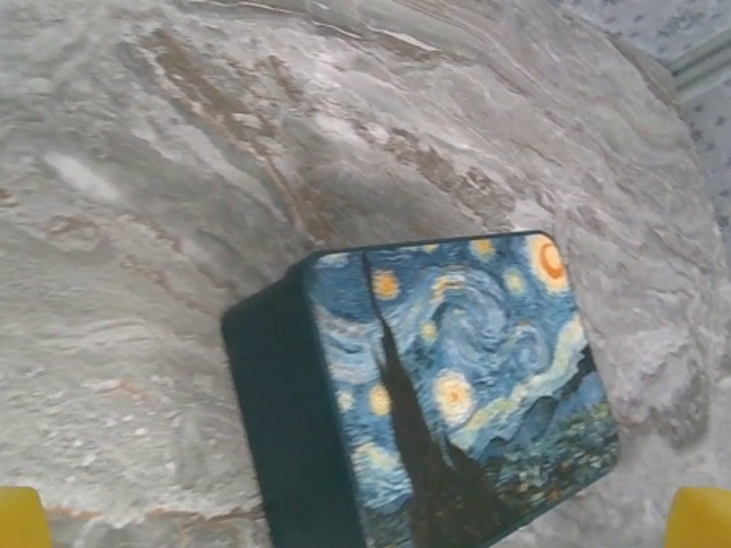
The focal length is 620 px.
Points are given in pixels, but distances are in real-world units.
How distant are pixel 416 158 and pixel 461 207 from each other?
0.153ft

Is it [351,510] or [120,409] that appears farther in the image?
[120,409]

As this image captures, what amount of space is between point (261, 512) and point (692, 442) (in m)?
0.408

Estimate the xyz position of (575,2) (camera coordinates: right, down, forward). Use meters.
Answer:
(0.217, -0.281, 0.650)

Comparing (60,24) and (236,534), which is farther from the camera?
(60,24)

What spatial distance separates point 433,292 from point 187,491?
0.436 feet

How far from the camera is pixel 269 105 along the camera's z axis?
343mm

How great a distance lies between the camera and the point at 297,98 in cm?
35.9

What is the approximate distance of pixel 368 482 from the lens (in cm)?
22.0

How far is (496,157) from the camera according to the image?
46.6 cm

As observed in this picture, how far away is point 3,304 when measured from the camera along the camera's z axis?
0.231 metres

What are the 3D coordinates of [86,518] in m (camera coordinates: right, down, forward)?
(-0.105, 0.092, 0.226)

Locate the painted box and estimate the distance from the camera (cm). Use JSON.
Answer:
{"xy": [464, 400], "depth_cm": 26.1}

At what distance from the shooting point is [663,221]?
0.611 meters

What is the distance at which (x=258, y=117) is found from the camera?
336 mm

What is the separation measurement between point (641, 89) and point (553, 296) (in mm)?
460

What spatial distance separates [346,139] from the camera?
1.225 ft

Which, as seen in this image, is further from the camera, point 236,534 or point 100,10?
point 100,10
